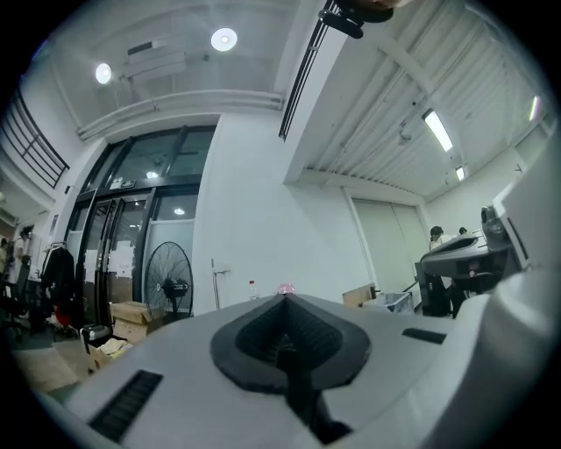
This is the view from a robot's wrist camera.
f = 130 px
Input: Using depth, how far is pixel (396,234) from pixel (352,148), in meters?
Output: 2.252
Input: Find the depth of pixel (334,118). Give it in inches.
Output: 46.2
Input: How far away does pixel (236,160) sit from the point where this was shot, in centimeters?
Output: 183.5
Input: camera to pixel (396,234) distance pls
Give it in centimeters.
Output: 249.1
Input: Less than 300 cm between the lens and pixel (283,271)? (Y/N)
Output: Y
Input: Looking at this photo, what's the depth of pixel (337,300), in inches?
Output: 56.6
